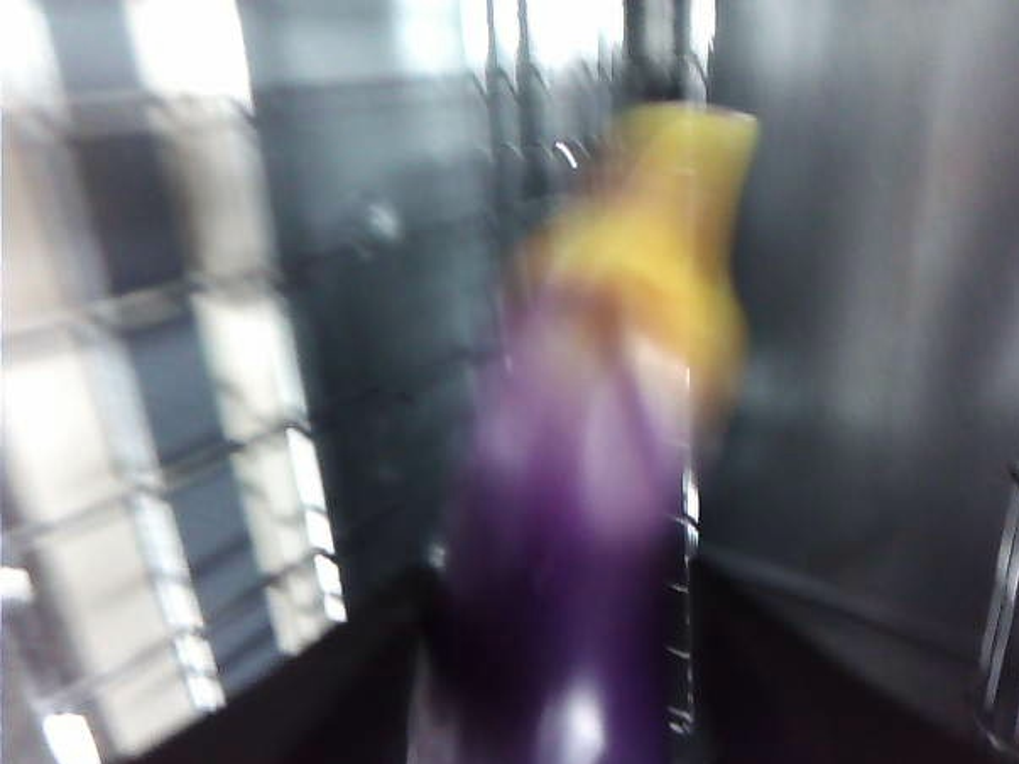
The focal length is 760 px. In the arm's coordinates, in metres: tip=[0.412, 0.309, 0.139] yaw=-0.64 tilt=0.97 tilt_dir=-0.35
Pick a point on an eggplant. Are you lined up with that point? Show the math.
Eggplant: pixel (558, 592)
Where the gripper would land if it went straight down: (185, 485)
Error right in the picture ≈ -0.017 m (as if seen from straight overhead; perspective puts the point's pixel right of the landing spot)
Error up in the picture ≈ 0.007 m (as if seen from straight overhead; perspective puts the point's pixel below the landing spot)
Picture right, in the arm's axes = (cos(yaw), sin(yaw)) = (cos(-0.64), sin(-0.64)) = (0.802, -0.597)
Picture up, in the arm's axes = (-sin(yaw), cos(yaw)) = (0.597, 0.802)
Move = error right * picture right + error up * picture up = -0.017 * (0.802, -0.597) + 0.007 * (0.597, 0.802) = (-0.009, 0.016) m
New position = tip + move = (0.412, 0.309) + (-0.009, 0.016) = (0.403, 0.325) m
Length of the move = sqrt((-0.009)^2 + 0.016^2) = 0.018 m
Lined up (within 0.02 m)? 0.018 < 0.02, so yes
